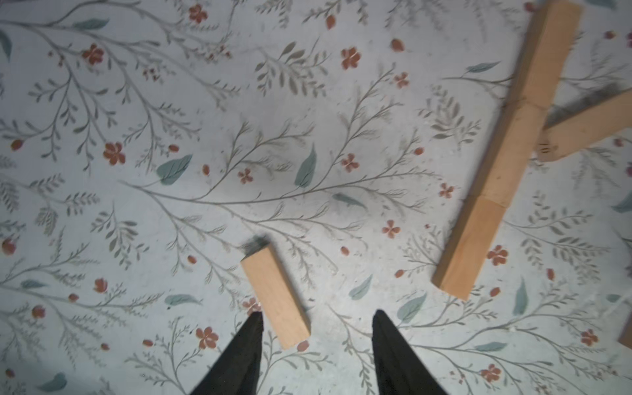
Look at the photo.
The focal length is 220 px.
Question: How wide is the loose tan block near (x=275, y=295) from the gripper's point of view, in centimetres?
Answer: Something like 2.7 centimetres.

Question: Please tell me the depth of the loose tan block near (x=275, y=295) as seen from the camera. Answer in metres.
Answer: That's 0.170 metres.

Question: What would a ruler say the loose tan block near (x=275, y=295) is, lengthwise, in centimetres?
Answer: Roughly 7.6 centimetres at its longest.

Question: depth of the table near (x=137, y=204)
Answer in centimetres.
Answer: Estimated at 18.2 centimetres.

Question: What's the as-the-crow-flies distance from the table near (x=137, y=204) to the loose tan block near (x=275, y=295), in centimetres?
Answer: Approximately 13.3 centimetres.

